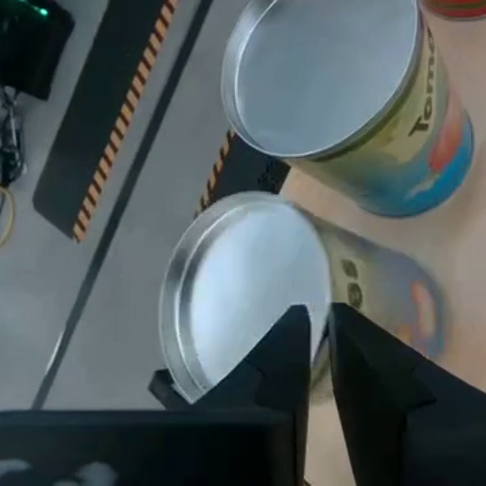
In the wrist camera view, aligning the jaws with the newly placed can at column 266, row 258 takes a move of 0.5 inches left and 0.4 inches up.
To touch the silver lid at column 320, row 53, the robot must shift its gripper 0.1 inches right, 2.6 inches up and 2.0 inches forward.
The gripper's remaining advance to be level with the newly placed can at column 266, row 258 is 0.7 inches.
